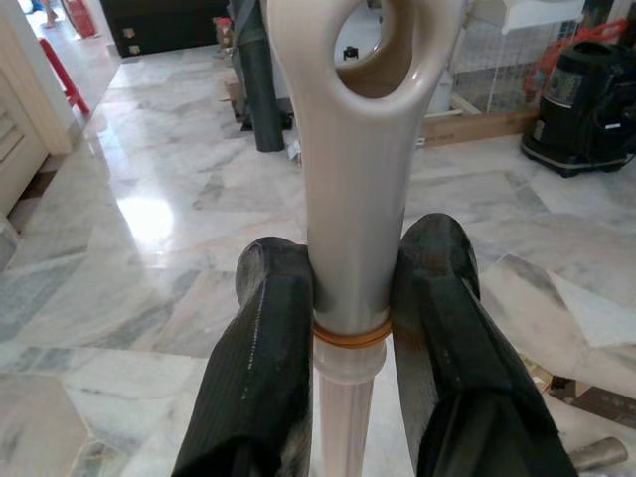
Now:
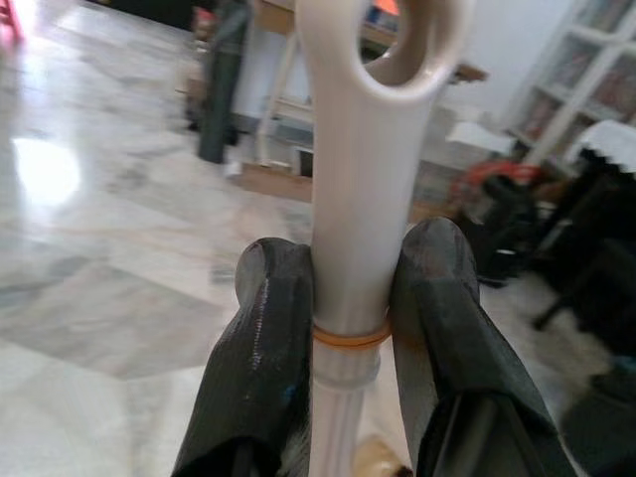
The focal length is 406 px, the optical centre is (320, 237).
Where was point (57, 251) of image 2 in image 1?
[173, 272]
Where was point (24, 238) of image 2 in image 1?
[145, 268]
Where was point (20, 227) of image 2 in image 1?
[139, 261]
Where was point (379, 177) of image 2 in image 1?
moved
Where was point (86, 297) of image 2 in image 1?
[208, 302]
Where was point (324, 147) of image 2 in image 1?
moved
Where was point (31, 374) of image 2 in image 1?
[187, 374]
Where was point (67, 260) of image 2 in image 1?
[183, 277]
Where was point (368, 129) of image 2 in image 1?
moved
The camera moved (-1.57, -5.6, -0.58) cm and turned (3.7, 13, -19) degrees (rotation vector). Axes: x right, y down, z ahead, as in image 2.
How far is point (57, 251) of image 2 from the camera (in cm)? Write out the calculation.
In image 1: (173, 272)
Lens distortion: small
Corrected for the turn = (173, 272) rotated by (-3.7, -13, 19) degrees = (49, 231)
Shift in y = 231 − 251 = -20 px
Pixels from centre = 231 − 237 = -6 px
Depth = (focal length × move down − pixels from centre × move ahead) ÷ shift = (406 × (-5.6) − (-6) × (-0.58)) ÷ (-20) = (-2273.6 − 3.48) ÷ (-20) = -2277.08 ÷ (-20) = 113.9 cm
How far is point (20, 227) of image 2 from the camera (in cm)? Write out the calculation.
In image 1: (139, 261)
Lens distortion: small
Corrected for the turn = (139, 261) rotated by (-3.7, -13, 19) degrees = (13, 207)
Shift in y = 207 − 227 = -20 px
Pixels from centre = 207 − 237 = -30 px
Depth = (focal length × move down − pixels from centre × move ahead) ÷ shift = (406 × (-5.6) − (-30) × (-0.58)) ÷ (-20) = (-2273.6 − 17.4) ÷ (-20) = -2291 ÷ (-20) = 114.5 cm
